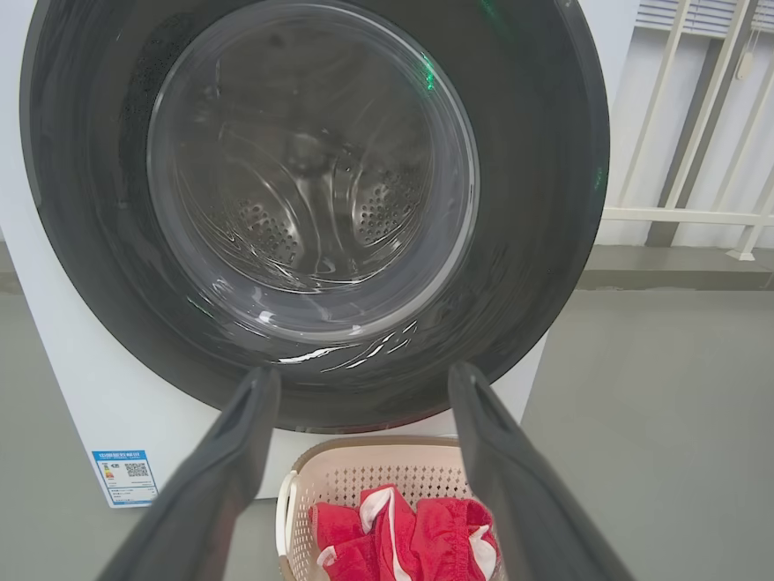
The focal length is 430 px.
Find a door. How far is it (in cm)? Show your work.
Location: (530, 221)
Endpoints: (39, 216), (600, 216)
Apparent size = 600 - 39 = 561 px
True size ~ 52.6 cm
Depth = focal length * true size / apparent size = 430 * 52.6 / 561 = 40.3 cm
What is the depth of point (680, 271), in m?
1.533
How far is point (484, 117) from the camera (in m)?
0.399
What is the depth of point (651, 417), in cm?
92.3
